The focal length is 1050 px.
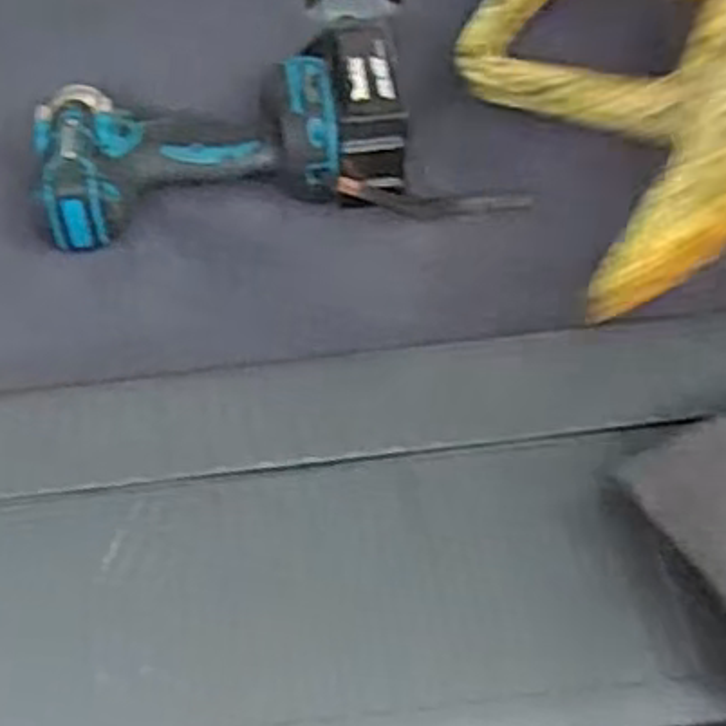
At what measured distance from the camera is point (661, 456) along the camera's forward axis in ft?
1.958

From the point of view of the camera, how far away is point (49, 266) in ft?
2.224

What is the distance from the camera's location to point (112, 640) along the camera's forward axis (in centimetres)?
52.7

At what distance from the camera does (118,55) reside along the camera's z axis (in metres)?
0.849

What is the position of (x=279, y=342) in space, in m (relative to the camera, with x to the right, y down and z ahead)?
(-0.058, -0.014, 0.702)

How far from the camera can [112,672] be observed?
51.7 centimetres

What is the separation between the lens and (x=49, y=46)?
841mm

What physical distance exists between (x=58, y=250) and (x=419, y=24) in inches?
13.96

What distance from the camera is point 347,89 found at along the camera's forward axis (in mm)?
688

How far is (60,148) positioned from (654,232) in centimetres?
36.5

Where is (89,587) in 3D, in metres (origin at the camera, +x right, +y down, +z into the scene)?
(-0.146, 0.120, 0.543)

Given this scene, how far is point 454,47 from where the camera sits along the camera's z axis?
0.806m

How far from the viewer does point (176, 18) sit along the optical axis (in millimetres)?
889

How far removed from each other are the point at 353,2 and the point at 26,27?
0.272 meters

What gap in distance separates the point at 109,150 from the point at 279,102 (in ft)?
0.377

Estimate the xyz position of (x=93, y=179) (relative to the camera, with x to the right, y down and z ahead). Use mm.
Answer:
(-171, -116, 654)

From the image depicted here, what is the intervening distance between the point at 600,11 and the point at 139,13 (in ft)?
1.214

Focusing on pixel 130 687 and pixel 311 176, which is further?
pixel 311 176

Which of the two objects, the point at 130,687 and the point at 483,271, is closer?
the point at 130,687

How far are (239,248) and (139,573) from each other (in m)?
0.247
